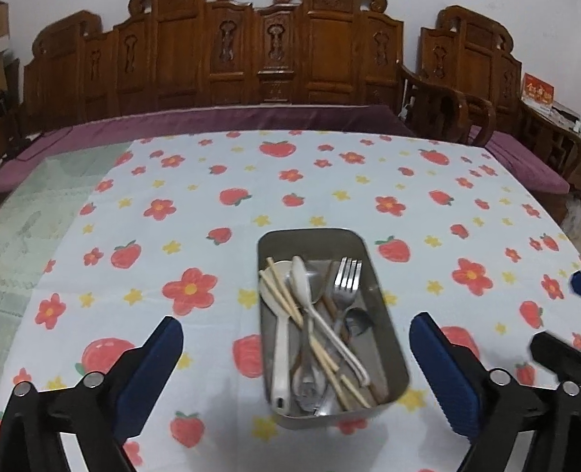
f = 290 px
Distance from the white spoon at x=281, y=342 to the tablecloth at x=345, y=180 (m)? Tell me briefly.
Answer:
About 0.354 m apart.
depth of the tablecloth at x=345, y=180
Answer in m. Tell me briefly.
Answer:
Roughly 0.528 m from the viewpoint.
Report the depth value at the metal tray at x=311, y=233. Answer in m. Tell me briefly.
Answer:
Somewhere near 0.343 m.
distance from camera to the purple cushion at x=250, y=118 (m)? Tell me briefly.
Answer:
About 1.060 m from the camera.
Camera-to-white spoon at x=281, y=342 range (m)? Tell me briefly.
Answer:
Somewhere near 0.259 m.
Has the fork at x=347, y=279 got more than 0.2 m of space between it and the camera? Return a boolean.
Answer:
True
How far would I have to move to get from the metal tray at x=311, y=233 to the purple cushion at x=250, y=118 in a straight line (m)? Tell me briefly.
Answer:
Looks like 0.868 m.
